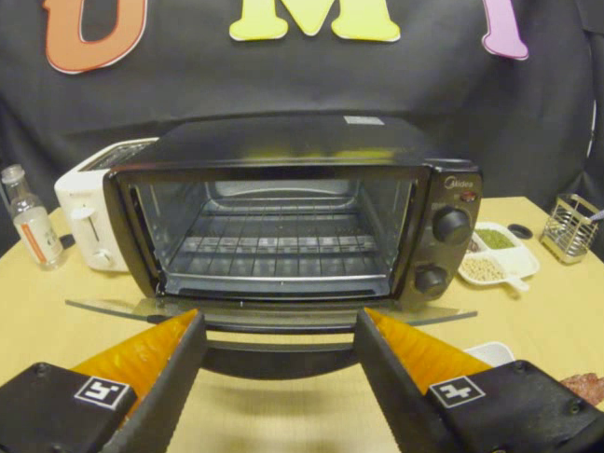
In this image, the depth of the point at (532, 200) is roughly 73 cm.
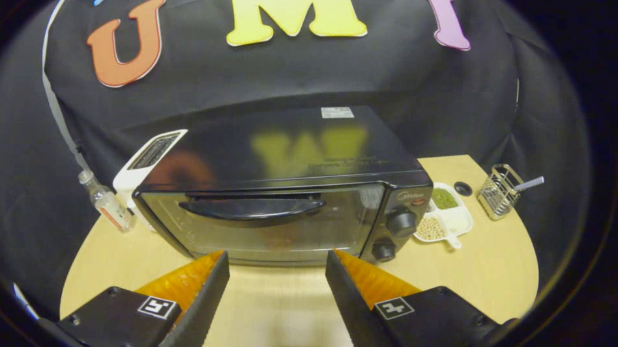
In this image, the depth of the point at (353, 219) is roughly 21 cm.
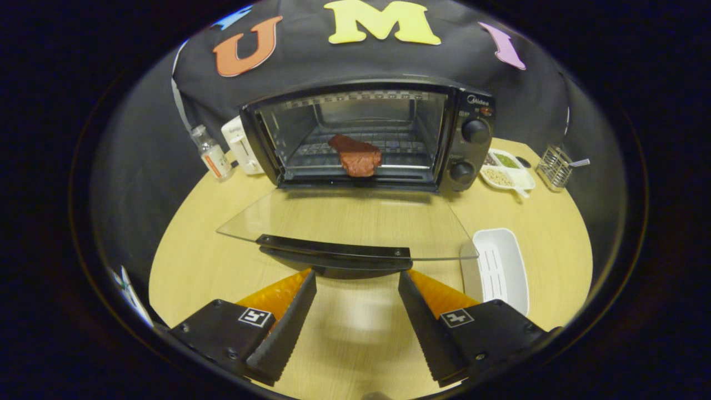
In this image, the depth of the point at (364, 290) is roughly 19 cm.
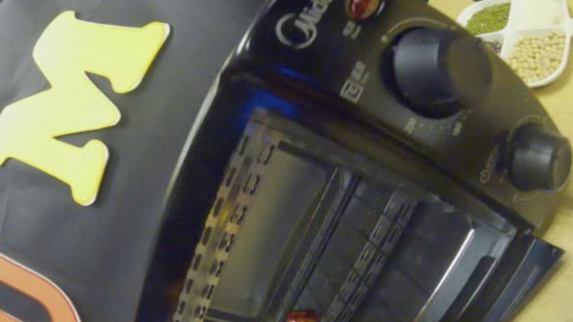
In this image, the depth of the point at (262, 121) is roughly 9 cm.
